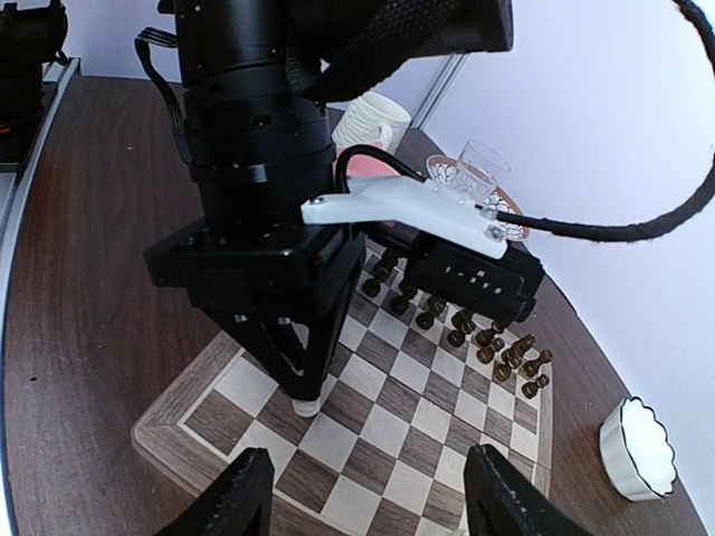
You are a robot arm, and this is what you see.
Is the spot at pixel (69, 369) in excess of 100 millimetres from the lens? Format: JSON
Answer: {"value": true}
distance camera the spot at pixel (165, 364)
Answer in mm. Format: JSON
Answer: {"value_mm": 225}
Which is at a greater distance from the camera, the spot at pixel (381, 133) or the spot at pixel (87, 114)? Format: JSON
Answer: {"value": "spot at pixel (381, 133)"}
